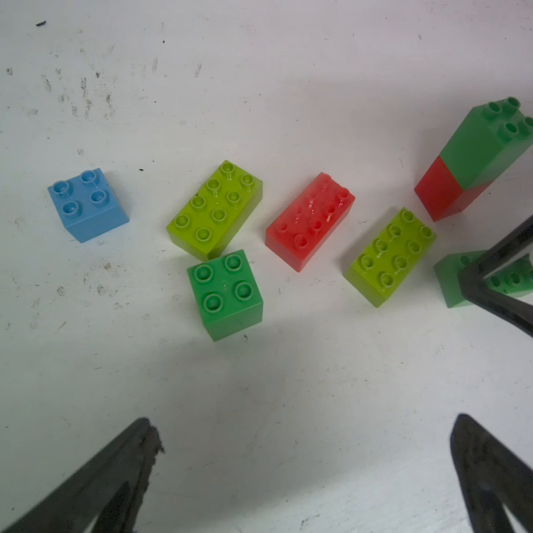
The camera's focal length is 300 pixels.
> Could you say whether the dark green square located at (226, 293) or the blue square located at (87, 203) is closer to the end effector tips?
The dark green square
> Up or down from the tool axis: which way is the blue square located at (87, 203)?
Up
